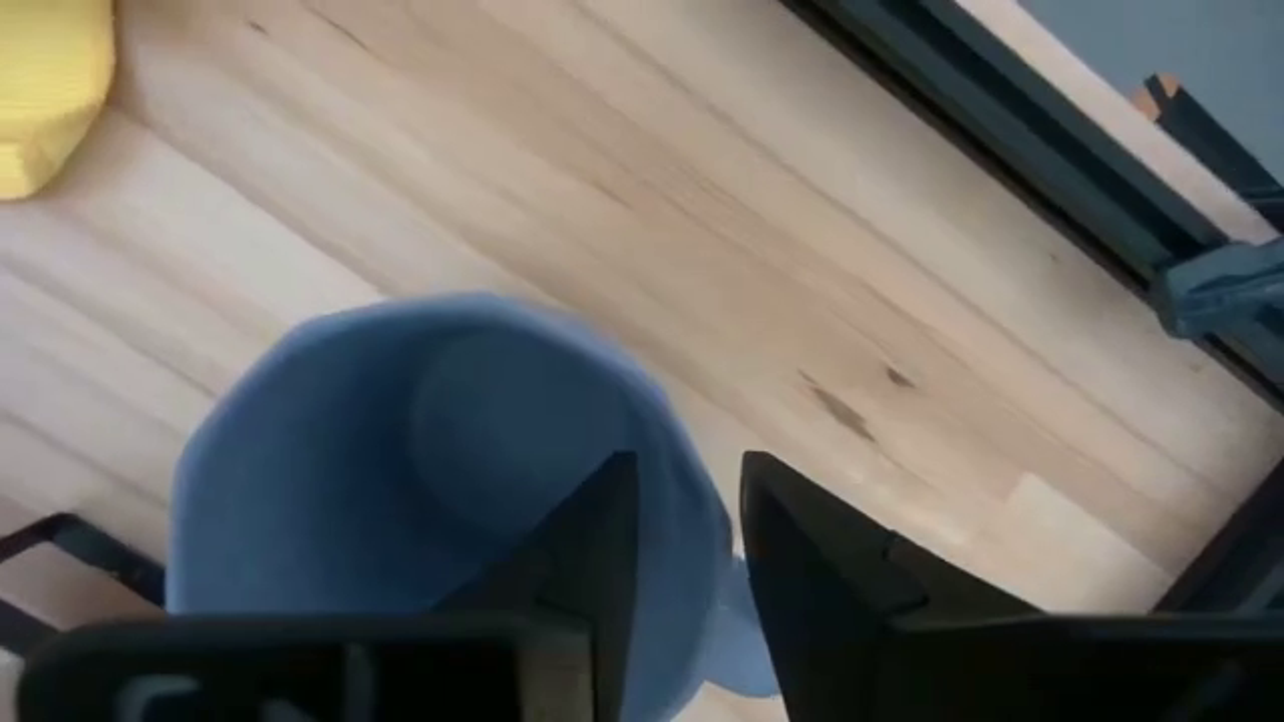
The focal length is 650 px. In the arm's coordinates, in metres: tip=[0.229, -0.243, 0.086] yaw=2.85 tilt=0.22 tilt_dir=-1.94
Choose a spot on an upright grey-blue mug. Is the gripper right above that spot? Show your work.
Upright grey-blue mug: at (434, 472)
Going straight down, the gripper lands at: (669, 383)
Offset right in the image ~ -0.063 m
Offset up in the image ~ -0.017 m
Image right, in the arm's axes = (cos(yaw), sin(yaw)) = (cos(2.85), sin(2.85)) = (-0.958, 0.287)
Image up, in the arm's axes = (-sin(yaw), cos(yaw)) = (-0.287, -0.958)
Move = offset right * image right + offset up * image up = -0.063 * (-0.958, 0.287) + (-0.017) * (-0.287, -0.958) = (0.065, -0.002) m
Goal = tip + move = (0.229, -0.243) + (0.065, -0.002) = (0.294, -0.245) m
Length of the move = sqrt(0.065**2 + (-0.002)**2) = 0.065 m
Lined up (within 0.02 m)? 0.065 >= 0.02, so no
